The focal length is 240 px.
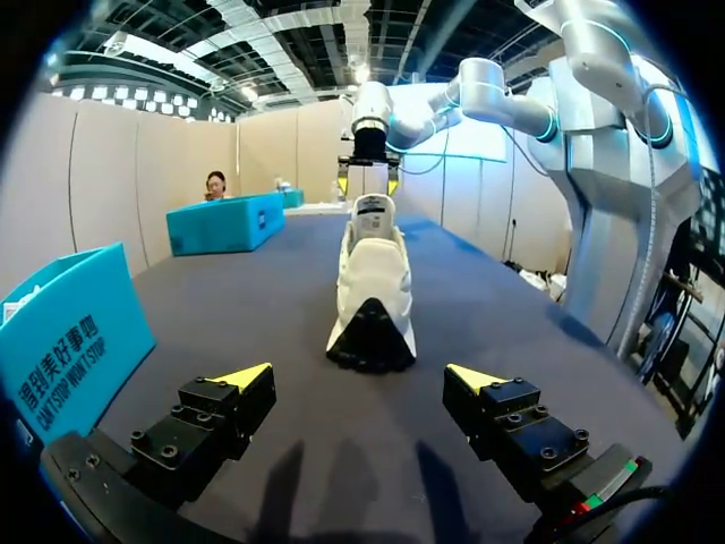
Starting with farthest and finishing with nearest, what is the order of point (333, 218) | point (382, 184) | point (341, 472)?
1. point (382, 184)
2. point (333, 218)
3. point (341, 472)

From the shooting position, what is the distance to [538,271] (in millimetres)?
2335

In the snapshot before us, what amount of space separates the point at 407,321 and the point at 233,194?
3.10 meters

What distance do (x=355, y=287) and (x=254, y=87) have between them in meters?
5.34

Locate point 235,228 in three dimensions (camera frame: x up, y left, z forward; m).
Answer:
(0.132, 0.335, 0.570)

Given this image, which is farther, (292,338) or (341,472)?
(292,338)

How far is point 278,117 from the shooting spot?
87.21 inches

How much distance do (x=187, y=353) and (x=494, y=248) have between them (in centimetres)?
275.6

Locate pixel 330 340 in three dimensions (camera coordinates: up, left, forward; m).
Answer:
(-0.068, 0.033, 0.254)

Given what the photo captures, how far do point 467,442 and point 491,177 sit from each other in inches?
102.08

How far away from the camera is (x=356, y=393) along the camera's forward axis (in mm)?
195

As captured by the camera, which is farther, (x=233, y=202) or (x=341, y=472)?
(x=233, y=202)

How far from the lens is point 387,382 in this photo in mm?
208

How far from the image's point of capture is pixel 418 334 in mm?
277

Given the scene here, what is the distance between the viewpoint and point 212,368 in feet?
0.68

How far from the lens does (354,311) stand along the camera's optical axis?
8.05 inches

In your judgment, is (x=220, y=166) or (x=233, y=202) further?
(x=220, y=166)

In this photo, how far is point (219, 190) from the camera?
184.3 cm

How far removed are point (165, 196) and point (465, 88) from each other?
2.54 meters

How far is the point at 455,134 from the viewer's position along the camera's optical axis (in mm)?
1499

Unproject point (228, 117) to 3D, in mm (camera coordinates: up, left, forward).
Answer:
(3235, 2660, 3482)

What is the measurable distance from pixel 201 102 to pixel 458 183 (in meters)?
4.52

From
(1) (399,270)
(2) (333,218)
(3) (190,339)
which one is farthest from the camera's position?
(2) (333,218)
